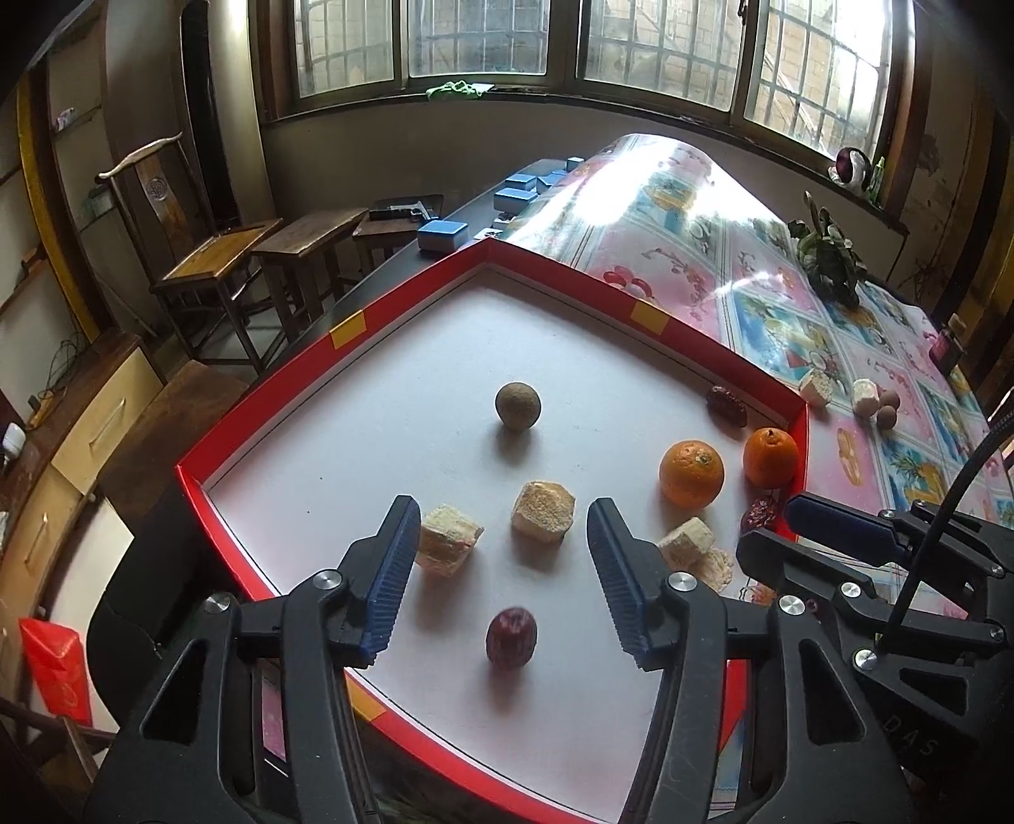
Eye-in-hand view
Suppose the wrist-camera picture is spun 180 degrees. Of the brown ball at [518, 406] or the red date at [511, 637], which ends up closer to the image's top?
the red date
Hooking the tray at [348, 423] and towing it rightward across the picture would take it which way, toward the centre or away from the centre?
toward the centre
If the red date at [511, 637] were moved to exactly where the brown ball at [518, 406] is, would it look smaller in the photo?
yes
